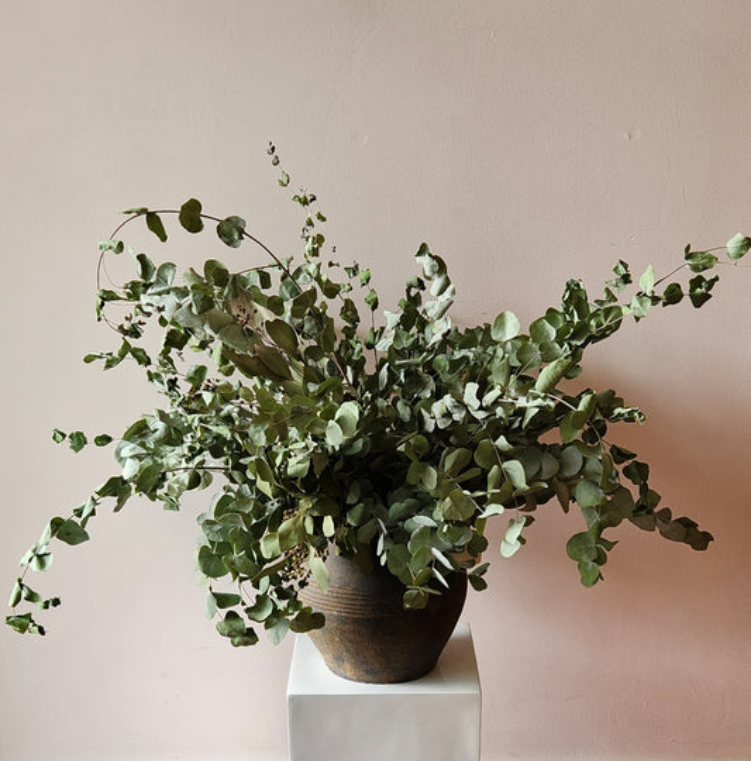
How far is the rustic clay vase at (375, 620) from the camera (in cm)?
113.4
